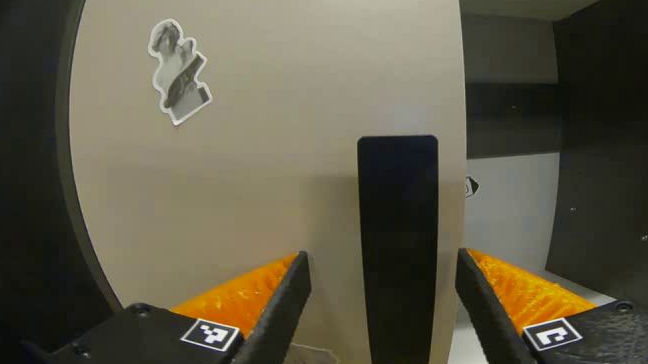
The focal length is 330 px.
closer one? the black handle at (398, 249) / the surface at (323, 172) black handle at (398, 249)
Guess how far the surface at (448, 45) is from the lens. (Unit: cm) 13.3
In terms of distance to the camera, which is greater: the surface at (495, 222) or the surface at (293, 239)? surface at (495, 222)
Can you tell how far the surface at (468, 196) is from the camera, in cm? 42.3
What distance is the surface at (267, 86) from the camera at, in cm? 14.8
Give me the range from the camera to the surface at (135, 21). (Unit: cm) 14.8
